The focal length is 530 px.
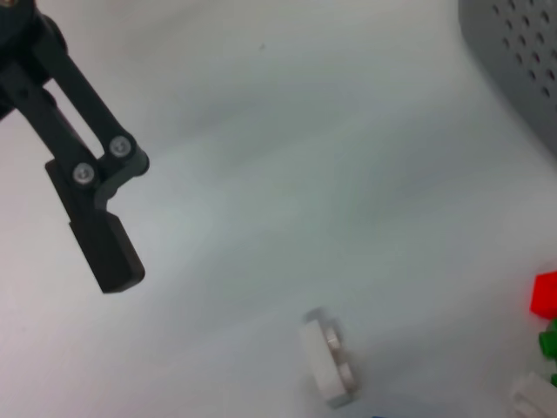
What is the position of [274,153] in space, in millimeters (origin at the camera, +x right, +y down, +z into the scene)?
(-5, -31, 281)

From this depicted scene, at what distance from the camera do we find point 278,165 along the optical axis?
0.277 metres

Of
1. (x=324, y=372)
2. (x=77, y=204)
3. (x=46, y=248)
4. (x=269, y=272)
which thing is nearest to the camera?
(x=77, y=204)

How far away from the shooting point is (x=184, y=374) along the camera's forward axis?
0.783 ft

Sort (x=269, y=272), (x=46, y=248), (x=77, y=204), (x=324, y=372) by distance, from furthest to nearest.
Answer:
(x=46, y=248)
(x=269, y=272)
(x=324, y=372)
(x=77, y=204)

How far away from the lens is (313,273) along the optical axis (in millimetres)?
244

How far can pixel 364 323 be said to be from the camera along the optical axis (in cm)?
22.9

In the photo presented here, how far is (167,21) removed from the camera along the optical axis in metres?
0.350

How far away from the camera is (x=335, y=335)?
0.744ft

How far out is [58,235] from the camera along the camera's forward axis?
29.3 centimetres

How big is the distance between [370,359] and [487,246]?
0.071 meters

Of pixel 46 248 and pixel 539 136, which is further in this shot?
pixel 46 248

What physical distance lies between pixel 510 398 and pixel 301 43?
0.216m

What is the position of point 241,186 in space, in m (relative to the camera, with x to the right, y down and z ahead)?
(-0.022, -0.013, 0.277)

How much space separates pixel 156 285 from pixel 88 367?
49 millimetres

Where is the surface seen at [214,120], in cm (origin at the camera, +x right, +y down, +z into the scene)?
(-4.0, -5.2, 30.2)

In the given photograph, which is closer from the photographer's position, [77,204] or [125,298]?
[77,204]

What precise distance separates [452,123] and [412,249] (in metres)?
0.070

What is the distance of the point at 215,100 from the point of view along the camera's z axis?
1.011 ft

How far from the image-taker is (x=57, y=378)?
0.254m

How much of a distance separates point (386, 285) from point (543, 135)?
0.093m

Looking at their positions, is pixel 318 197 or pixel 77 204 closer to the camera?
pixel 77 204

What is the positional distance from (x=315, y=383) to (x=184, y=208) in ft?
0.374
